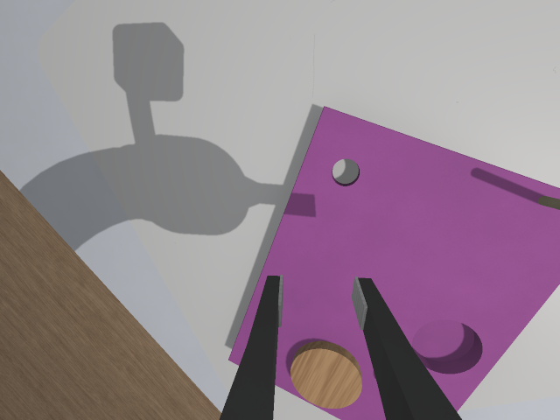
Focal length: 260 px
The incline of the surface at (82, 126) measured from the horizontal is 1 deg.
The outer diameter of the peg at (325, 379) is 5.3 cm.
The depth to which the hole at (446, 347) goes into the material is 1.1 cm.
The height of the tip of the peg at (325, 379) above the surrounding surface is 0.8 cm.
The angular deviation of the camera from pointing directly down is 19 deg.
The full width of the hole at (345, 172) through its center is 1.8 cm.
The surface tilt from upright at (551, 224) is 90 deg.
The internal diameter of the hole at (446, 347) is 4.3 cm.
